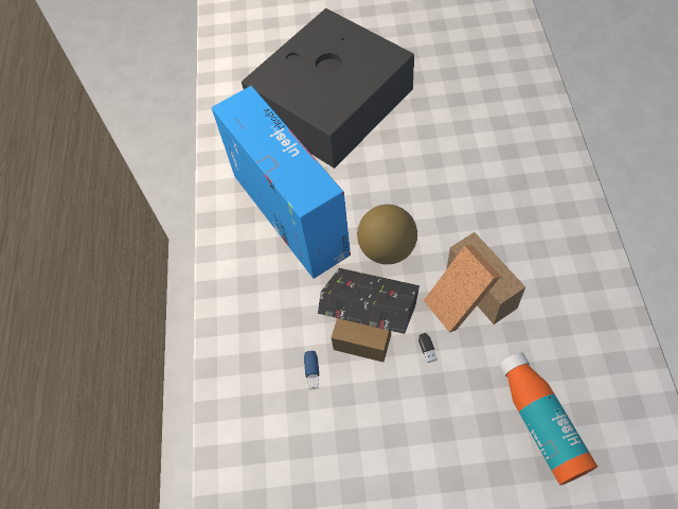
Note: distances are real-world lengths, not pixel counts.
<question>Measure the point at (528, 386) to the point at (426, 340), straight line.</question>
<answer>~12.4 centimeters</answer>
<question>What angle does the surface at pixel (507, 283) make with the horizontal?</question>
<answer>~0 deg</answer>
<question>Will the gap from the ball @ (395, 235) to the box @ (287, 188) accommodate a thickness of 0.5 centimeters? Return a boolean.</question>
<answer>True</answer>
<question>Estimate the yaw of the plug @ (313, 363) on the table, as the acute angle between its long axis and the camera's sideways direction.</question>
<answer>~83 deg</answer>
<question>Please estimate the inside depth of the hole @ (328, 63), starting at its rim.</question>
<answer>~1.1 centimeters</answer>
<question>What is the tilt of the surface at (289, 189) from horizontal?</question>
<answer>~0 deg</answer>
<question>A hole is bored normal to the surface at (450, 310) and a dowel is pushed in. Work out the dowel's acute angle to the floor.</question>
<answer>~35 deg</answer>
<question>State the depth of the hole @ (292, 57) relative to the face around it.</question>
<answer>~0.4 centimeters</answer>
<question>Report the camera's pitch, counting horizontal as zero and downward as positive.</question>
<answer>~60 deg</answer>
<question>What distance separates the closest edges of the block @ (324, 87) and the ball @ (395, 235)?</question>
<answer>~11.1 centimeters</answer>
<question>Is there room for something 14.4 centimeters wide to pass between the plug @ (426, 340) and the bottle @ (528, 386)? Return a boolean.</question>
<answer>False</answer>
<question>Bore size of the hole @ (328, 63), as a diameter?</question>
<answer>~3.8 centimeters</answer>
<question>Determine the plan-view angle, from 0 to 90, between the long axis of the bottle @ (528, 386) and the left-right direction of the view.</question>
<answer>~68 deg</answer>
